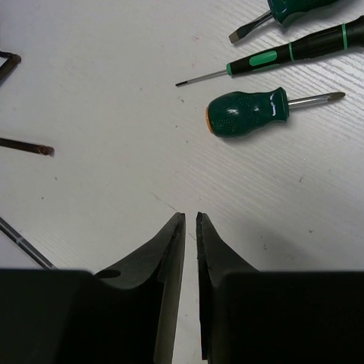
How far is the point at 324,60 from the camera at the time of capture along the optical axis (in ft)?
0.677

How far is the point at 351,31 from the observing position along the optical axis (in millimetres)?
185

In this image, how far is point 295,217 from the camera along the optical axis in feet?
0.755

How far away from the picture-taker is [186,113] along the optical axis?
0.859ft

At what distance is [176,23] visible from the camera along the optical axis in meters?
0.255

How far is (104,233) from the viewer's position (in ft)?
1.065

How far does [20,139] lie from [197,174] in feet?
0.766

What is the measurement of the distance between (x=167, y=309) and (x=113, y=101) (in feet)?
0.789

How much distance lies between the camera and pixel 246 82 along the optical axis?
0.768 ft

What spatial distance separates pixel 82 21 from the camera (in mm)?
299

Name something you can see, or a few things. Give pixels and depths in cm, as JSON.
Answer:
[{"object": "stubby green screwdriver", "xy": [248, 113], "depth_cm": 20.9}]

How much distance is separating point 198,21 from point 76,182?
206 millimetres

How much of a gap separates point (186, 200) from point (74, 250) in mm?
161

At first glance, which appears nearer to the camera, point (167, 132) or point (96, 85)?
point (167, 132)

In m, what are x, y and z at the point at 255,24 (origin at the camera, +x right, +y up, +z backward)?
(0.054, 0.117, -0.217)

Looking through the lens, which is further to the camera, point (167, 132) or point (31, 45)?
point (31, 45)

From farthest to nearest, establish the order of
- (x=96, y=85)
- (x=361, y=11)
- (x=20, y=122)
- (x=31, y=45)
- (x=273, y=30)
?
(x=20, y=122) → (x=31, y=45) → (x=96, y=85) → (x=273, y=30) → (x=361, y=11)

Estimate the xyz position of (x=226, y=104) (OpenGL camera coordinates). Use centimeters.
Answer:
(3.2, 5.6, -21.4)
